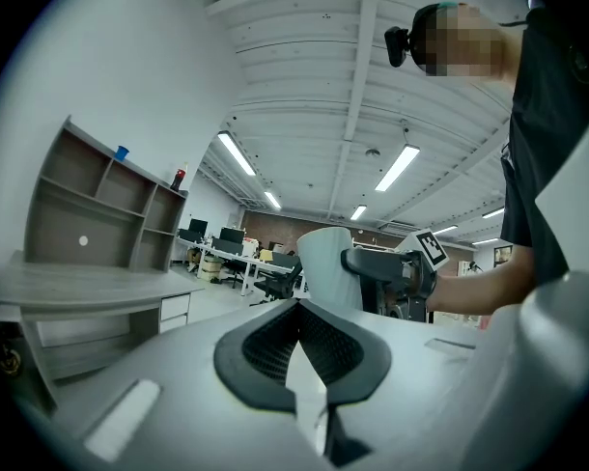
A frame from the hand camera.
Tell me the distance between the point at (x=210, y=246) and the point at (x=305, y=98). Use meters.

3.24 m.

Determine whether the point at (x=270, y=143) is positioned farther from the camera than the point at (x=294, y=125).

Yes.

What's the straight distance from the point at (x=177, y=294) over to the point at (x=234, y=178)? Use meters.

3.77 m.

What's the camera depth reading for the point at (x=177, y=294)? Use meters.

0.63 m.

What's the distance from my viewpoint to the point at (x=210, y=246)? Use meters.

3.01 m.

Q: distance between the point at (x=292, y=215) and the point at (x=294, y=125)? Use meters.

3.04 m.

between the point at (x=292, y=215) and the point at (x=234, y=178) which is further from camera

The point at (x=292, y=215).

What's the depth of the point at (x=305, y=98) in this frame? Use meters.

1.38 m.

